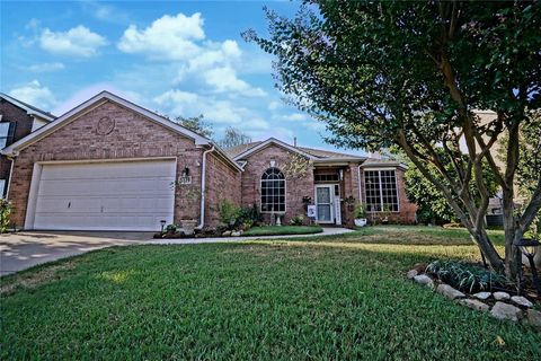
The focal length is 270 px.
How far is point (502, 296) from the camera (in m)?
2.97
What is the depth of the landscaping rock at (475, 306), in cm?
286.7
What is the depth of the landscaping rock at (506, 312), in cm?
266.0
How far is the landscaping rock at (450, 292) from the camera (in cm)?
316.2
